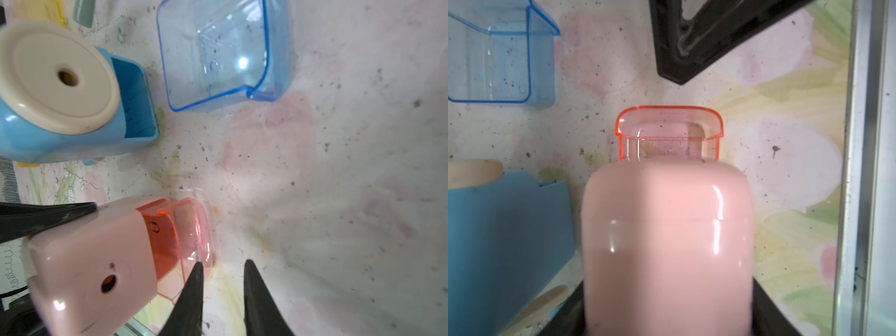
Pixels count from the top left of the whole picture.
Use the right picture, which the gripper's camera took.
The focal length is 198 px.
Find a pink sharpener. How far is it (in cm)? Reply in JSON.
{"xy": [667, 243], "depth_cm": 5.4}
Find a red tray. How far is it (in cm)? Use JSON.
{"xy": [668, 133], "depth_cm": 13.3}
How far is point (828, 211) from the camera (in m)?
0.131
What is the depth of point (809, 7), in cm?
13.0
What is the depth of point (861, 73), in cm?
12.9
